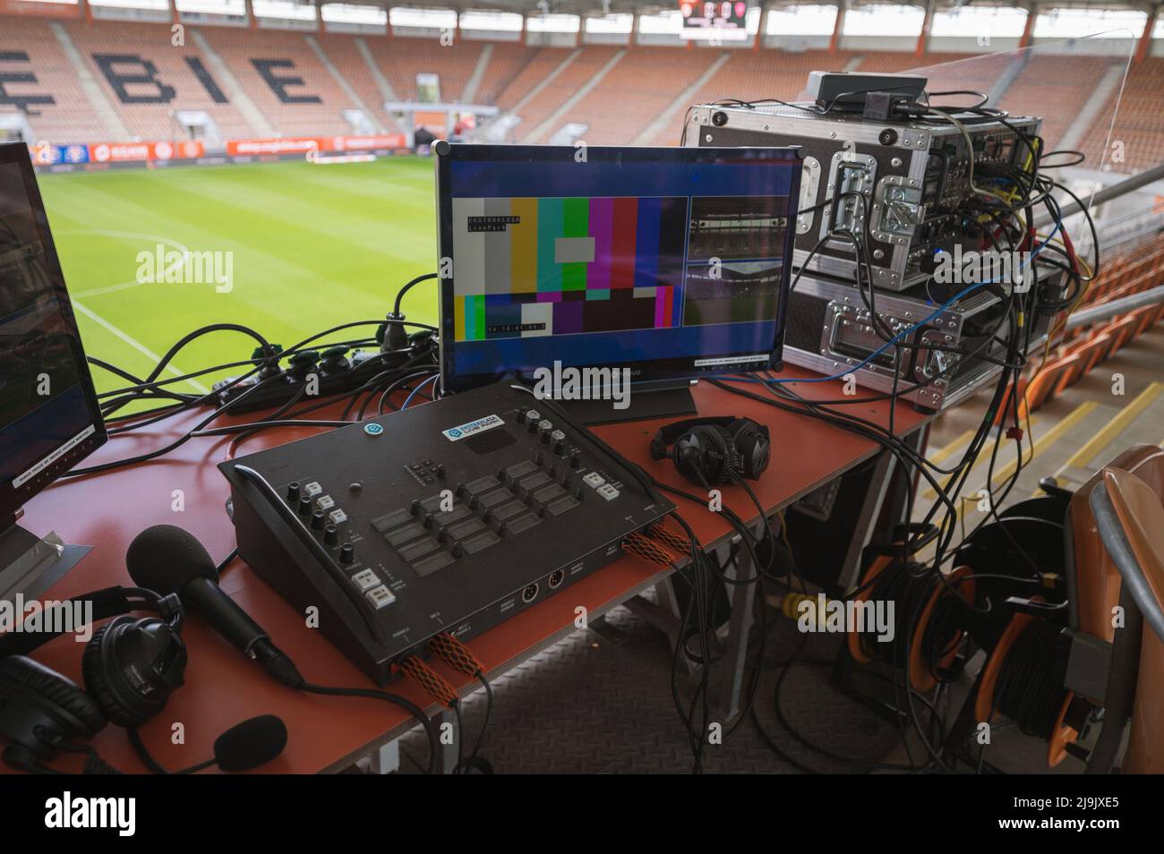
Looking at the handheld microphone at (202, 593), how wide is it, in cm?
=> About 4.6 cm.
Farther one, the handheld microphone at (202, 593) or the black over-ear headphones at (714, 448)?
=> The black over-ear headphones.
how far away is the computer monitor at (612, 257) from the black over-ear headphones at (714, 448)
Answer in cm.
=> About 30.7 cm.
